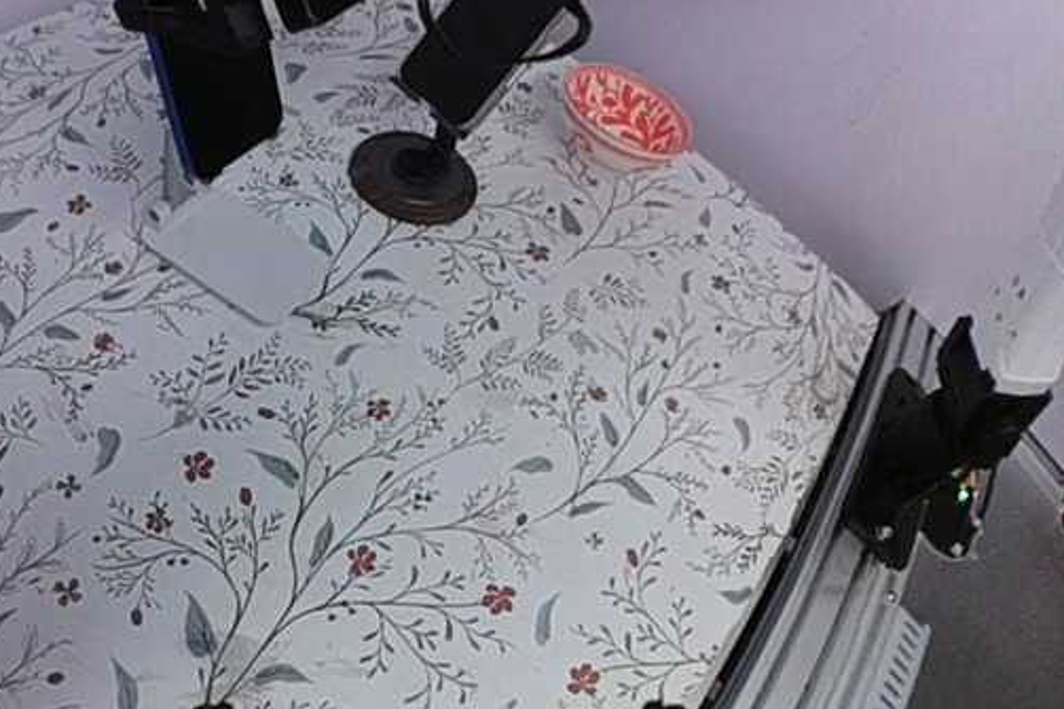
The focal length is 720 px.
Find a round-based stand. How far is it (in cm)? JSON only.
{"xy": [409, 176], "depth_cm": 49.2}
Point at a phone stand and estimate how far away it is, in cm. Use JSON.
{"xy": [235, 250], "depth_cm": 42.1}
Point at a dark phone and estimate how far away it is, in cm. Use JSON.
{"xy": [221, 96], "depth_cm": 32.8}
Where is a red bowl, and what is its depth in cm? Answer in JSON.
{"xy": [652, 128], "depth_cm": 58.0}
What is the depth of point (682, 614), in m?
0.38
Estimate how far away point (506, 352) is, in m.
0.45
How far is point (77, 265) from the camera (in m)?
0.39
